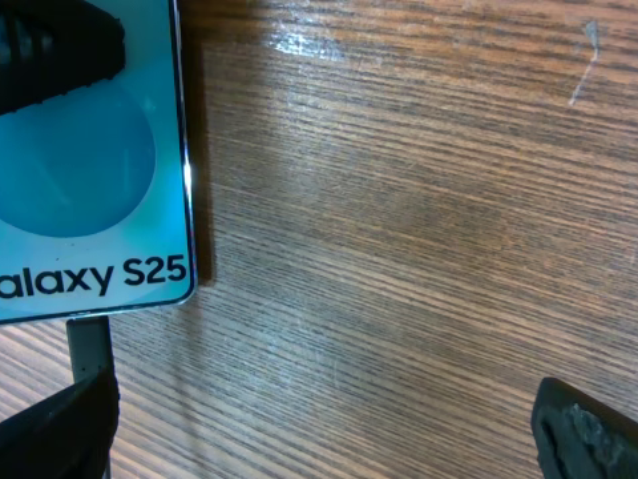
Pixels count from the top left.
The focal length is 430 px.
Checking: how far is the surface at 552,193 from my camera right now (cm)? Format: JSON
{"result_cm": 10.2}

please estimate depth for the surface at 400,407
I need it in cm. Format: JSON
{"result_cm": 13.1}

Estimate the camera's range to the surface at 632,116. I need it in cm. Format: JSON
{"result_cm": 9.3}

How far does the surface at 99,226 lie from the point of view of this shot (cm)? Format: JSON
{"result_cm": 12.5}

